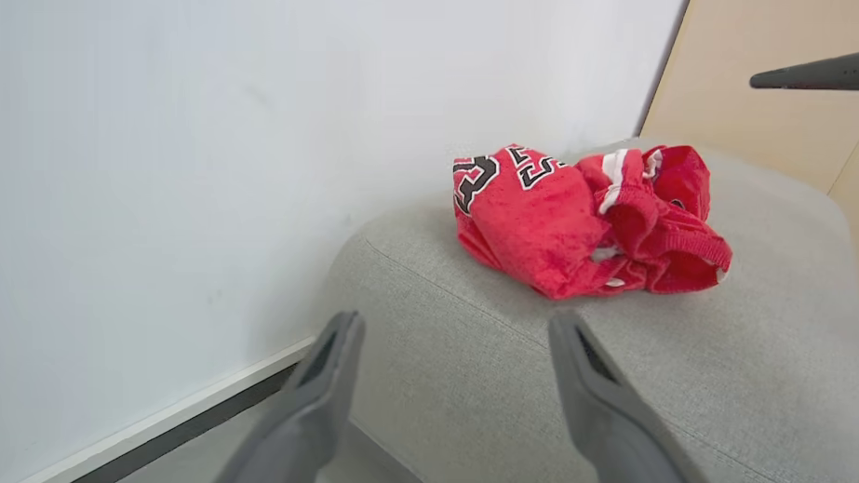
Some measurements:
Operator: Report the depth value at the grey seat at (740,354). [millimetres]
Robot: 382 millimetres
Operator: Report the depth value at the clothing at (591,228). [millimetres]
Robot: 392 millimetres
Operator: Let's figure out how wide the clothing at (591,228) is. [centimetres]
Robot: 13.4 centimetres
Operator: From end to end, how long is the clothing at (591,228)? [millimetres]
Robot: 226 millimetres
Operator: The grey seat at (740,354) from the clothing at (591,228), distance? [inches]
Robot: 6.5 inches
